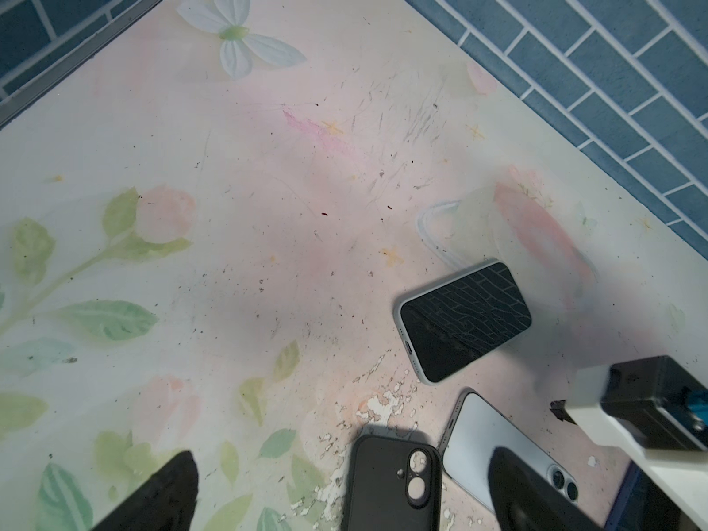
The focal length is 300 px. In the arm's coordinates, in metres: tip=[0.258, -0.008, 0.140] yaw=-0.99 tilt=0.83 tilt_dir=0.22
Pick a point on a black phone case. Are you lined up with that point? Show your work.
Black phone case: at (380, 509)
Spot straight below the gripper: (269, 421)
Gap right in the image ≈ 0.081 m
Gap up in the image ≈ -0.057 m
Image right, in the arm's axes = (cos(yaw), sin(yaw)) = (cos(-0.99), sin(-0.99)) = (0.549, -0.836)
Image up, in the arm's axes = (-sin(yaw), cos(yaw)) = (0.836, 0.549)
Move = gap right * image right + gap up * image up = 0.081 * (0.549, -0.836) + (-0.057) * (0.836, 0.549) = (-0.003, -0.099) m
New position = tip + move = (0.258, -0.008) + (-0.003, -0.099) = (0.255, -0.107) m
Length of the move = sqrt((-0.003)^2 + (-0.099)^2) = 0.099 m
Lined up (within 0.02 m)? 0.099 >= 0.02, so no
